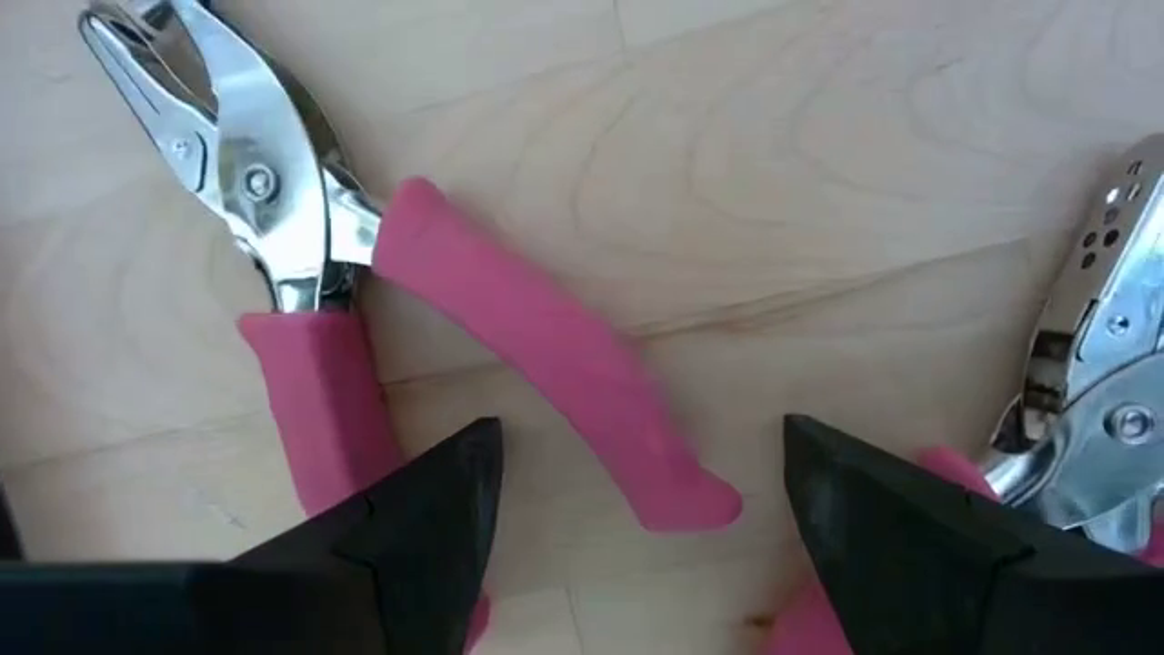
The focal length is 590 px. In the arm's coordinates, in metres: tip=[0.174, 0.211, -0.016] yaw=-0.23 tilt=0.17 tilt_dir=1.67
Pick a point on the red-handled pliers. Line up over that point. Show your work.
Red-handled pliers: pixel (528, 346)
Spot straight below the gripper: (641, 436)
Gap right in the picture ≈ -0.017 m
Gap up in the picture ≈ 0.021 m
Picture right, in the arm's axes = (cos(yaw), sin(yaw)) = (cos(-0.23), sin(-0.23)) = (0.974, -0.228)
Picture up, in the arm's axes = (-sin(yaw), cos(yaw)) = (0.228, 0.974)
Move = gap right × picture right + gap up × picture up = -0.017 × (0.974, -0.228) + 0.021 × (0.228, 0.974) = (-0.012, 0.024) m
Target = tip + move = (0.174, 0.211) + (-0.012, 0.024) = (0.162, 0.235) m
Length of the move = √((-0.012)² + 0.024²) = 0.027 m
Already lined up (within 0.02 m)? 0.027 ≥ 0.02, so no
